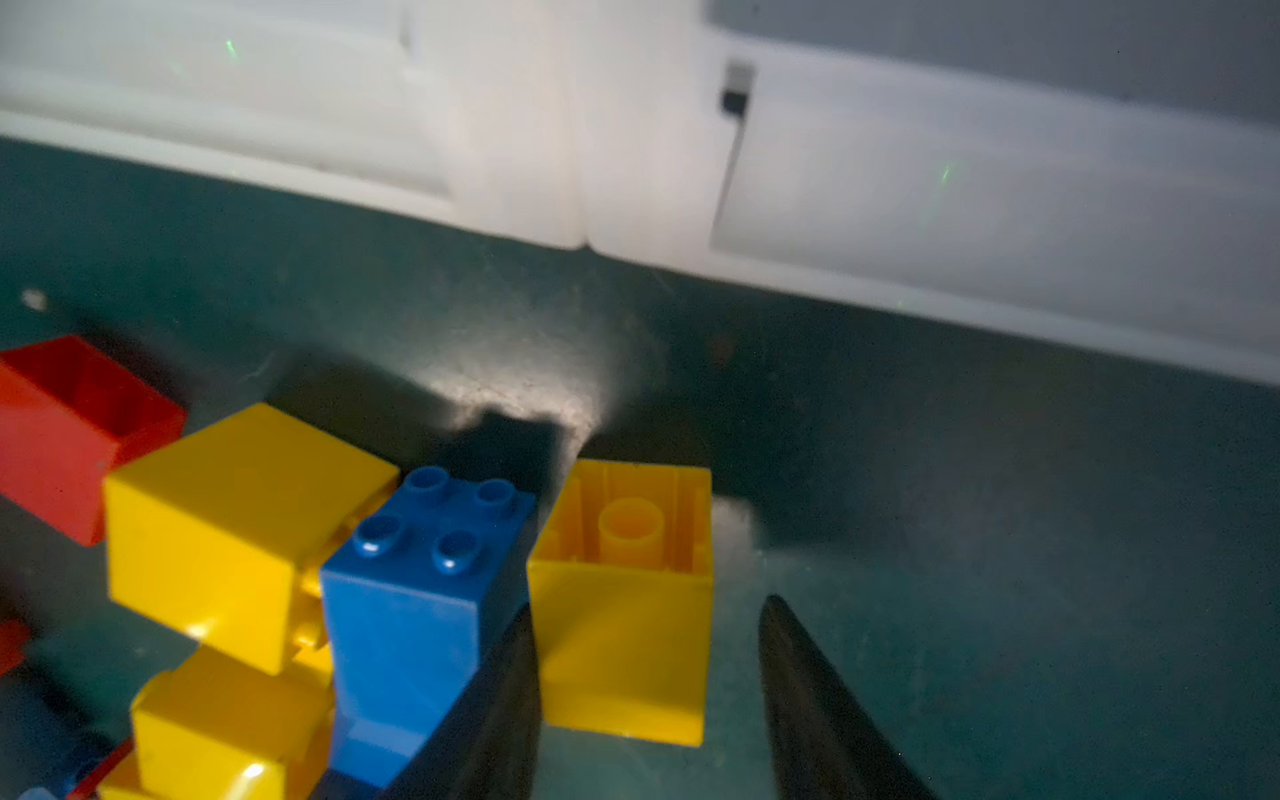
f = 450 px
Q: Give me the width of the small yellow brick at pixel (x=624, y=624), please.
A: Roughly 31 mm.
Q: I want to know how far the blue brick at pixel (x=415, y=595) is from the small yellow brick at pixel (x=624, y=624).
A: Roughly 39 mm.
